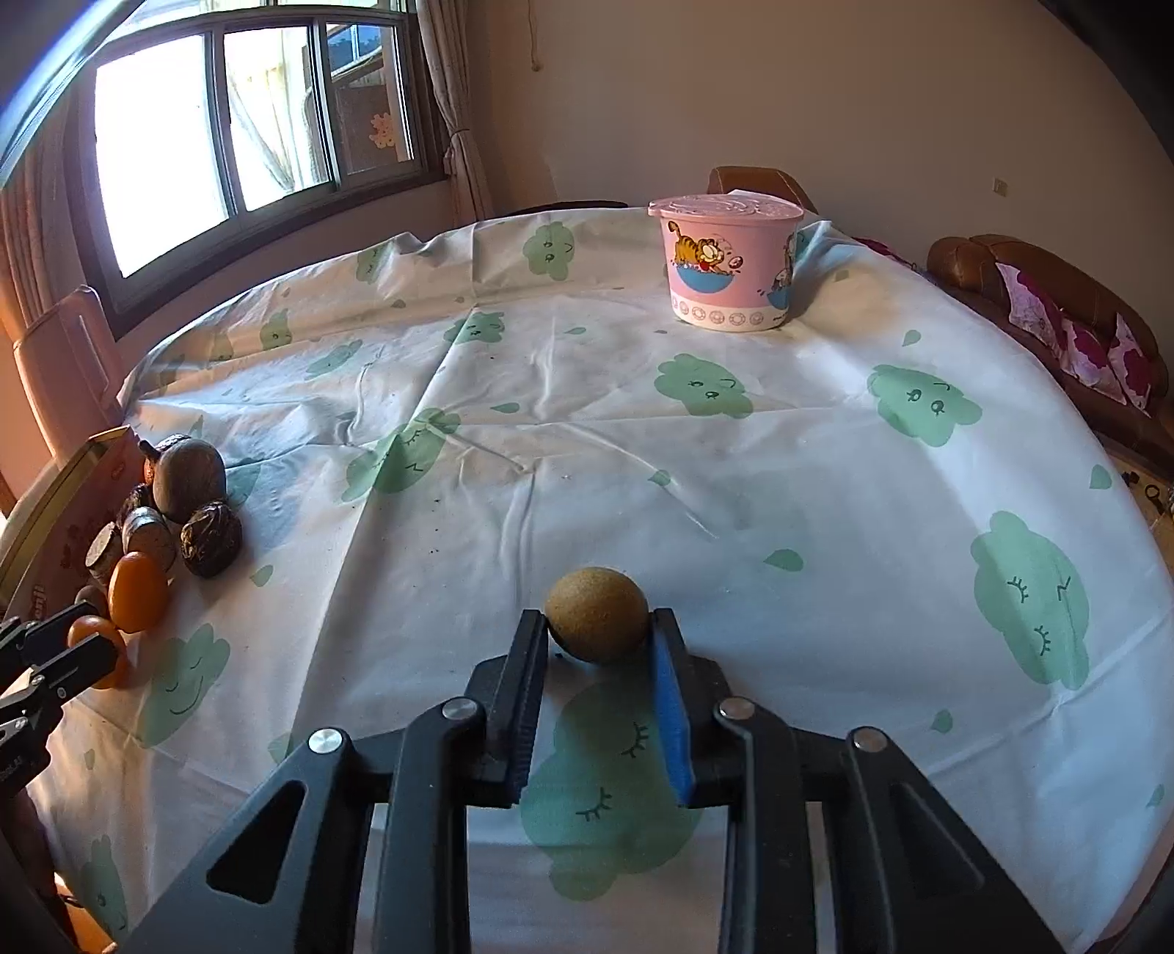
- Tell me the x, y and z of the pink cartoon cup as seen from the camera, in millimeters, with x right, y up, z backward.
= [81, 154, -228]
